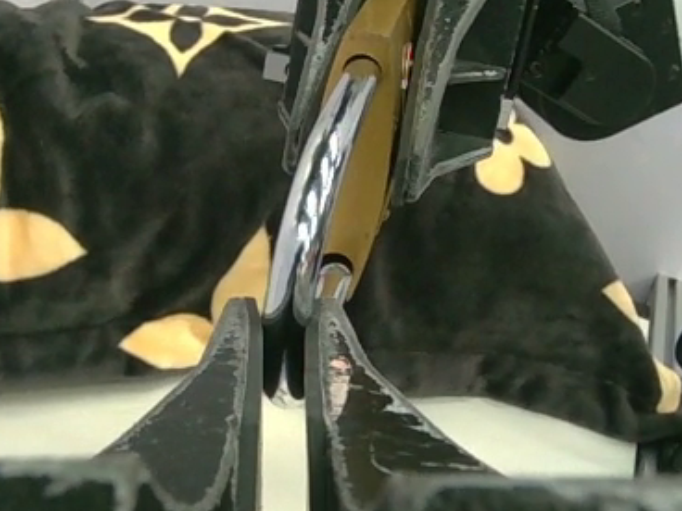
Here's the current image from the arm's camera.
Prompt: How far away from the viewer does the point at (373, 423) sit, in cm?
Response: 8.9cm

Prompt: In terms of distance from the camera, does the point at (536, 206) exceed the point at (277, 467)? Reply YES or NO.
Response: YES

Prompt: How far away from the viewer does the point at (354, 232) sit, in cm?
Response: 18.8cm

